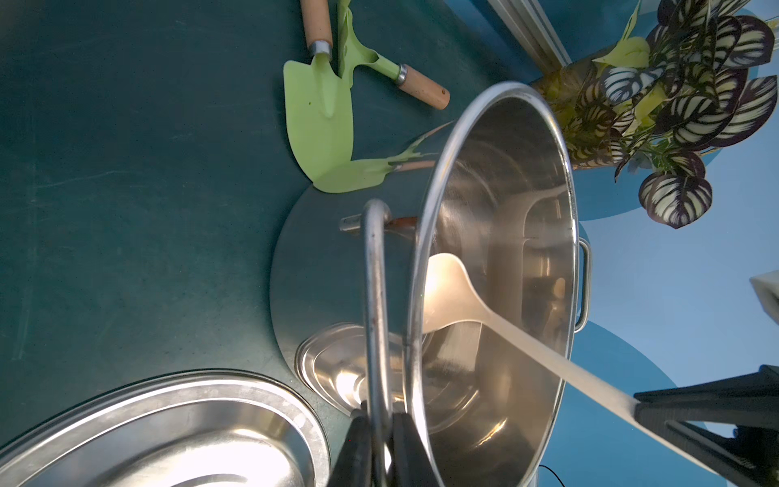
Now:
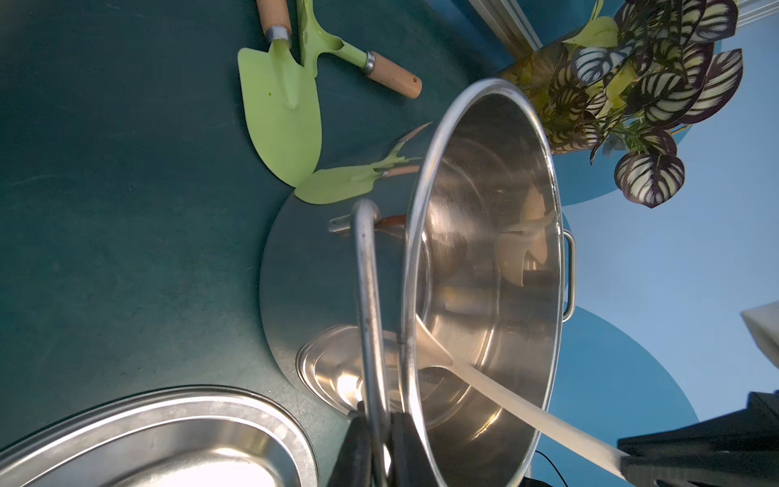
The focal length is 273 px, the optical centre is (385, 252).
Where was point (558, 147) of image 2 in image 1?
[582, 163]
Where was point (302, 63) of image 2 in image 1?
[340, 75]
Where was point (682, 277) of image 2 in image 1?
[705, 301]
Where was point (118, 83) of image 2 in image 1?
[180, 90]
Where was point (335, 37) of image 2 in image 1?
[371, 50]
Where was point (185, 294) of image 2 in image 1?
[224, 284]
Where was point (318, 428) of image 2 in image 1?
[333, 420]
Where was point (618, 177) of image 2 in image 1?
[643, 195]
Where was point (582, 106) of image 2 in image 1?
[609, 123]
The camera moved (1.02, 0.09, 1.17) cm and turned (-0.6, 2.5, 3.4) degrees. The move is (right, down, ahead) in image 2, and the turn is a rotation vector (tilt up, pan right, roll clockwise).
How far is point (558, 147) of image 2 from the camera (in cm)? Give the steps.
Match in image 1: (582, 163)
Lens distortion: small
With the camera's turn undone = (582, 163) rotated by (0.6, -2.5, -3.4) degrees = (560, 152)
Disparity in y = 152 - 147 = 5 px, too small to triangulate
Depth by eye ≈ 41.7 cm
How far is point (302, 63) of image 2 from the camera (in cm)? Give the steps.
Match in image 1: (340, 75)
Lens distortion: small, but non-square pixels can throw off triangulation
Depth by eye ≈ 24.7 cm
